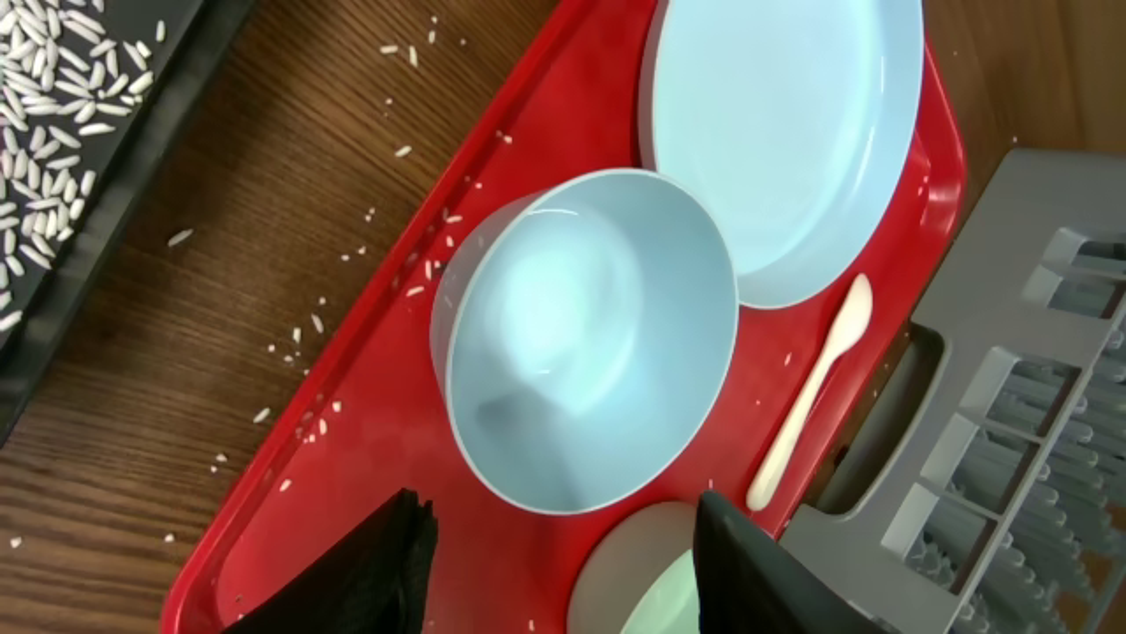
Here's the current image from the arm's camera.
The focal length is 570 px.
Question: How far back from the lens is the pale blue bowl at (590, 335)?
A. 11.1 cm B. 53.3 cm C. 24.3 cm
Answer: C

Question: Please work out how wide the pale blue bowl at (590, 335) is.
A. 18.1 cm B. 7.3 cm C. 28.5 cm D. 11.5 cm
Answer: D

